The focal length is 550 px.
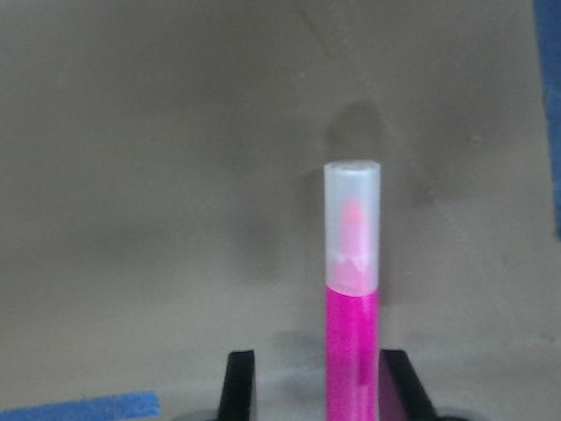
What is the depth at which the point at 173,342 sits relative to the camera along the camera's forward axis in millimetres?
185

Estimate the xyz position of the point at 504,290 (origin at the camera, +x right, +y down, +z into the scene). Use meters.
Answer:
(0.067, 0.024, 0.168)

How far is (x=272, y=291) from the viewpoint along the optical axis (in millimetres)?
176

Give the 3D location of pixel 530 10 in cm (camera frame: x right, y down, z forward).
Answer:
(6.6, -5.3, 14.4)

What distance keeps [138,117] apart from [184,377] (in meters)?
0.088

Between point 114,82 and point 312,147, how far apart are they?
0.061 metres

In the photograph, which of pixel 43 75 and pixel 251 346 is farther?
pixel 251 346

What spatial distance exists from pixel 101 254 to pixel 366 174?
0.089 metres

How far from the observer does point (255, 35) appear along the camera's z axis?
0.153 m

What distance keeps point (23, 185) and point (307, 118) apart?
0.303ft

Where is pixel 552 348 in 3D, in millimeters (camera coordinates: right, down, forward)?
(83, 42, 172)

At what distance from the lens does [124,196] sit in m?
0.171

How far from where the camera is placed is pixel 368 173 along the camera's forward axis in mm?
151

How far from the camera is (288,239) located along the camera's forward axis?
17.0 cm

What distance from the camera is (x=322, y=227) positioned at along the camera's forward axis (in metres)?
0.168

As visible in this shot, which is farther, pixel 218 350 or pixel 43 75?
pixel 218 350

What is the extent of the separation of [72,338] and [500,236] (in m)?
0.142

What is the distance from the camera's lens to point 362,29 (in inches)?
5.88

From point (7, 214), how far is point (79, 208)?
25mm

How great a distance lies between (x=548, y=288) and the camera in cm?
16.6

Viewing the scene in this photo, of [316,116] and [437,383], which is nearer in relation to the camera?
[316,116]
